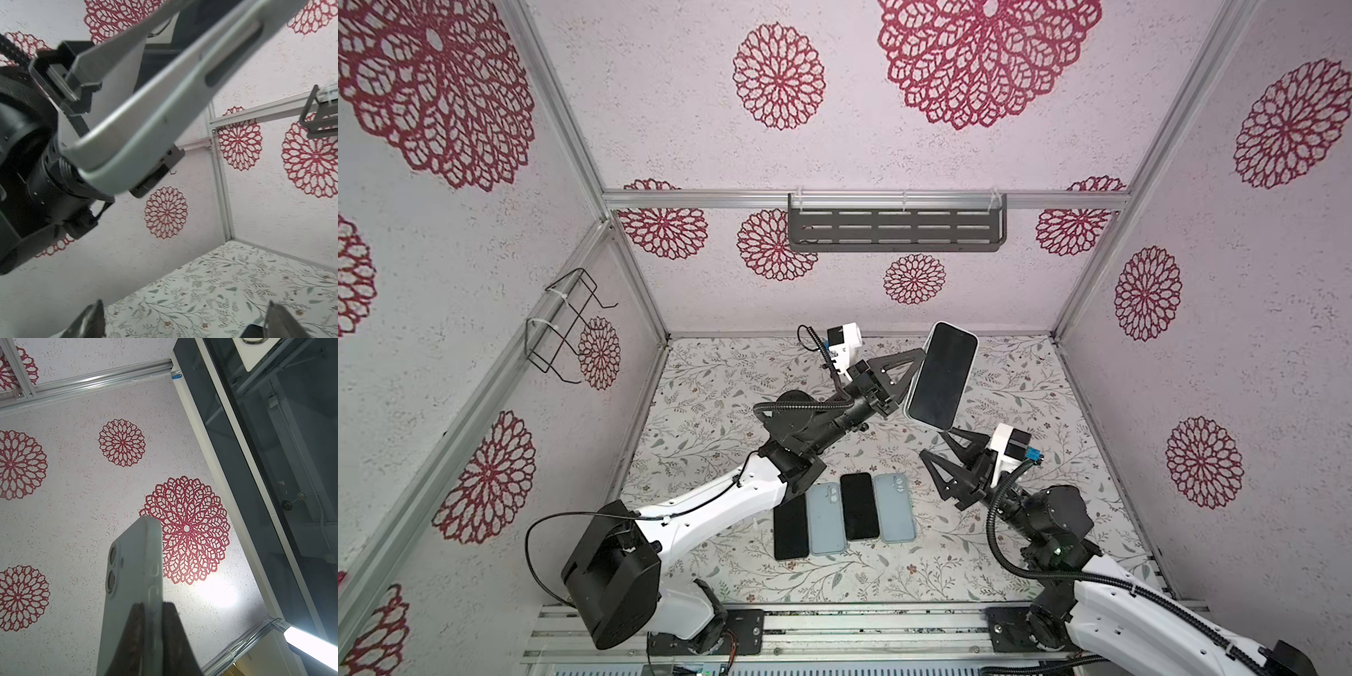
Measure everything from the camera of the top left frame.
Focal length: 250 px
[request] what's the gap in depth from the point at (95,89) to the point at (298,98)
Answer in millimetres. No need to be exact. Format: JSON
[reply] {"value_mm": 471}
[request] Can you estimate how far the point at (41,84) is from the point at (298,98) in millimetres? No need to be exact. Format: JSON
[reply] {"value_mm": 620}
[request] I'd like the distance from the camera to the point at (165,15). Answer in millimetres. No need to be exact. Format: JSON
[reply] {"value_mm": 129}
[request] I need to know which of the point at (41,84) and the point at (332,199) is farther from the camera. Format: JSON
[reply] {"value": "point at (332,199)"}
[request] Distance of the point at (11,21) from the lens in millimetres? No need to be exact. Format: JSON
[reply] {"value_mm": 675}
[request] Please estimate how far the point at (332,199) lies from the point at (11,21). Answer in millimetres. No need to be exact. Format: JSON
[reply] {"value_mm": 923}
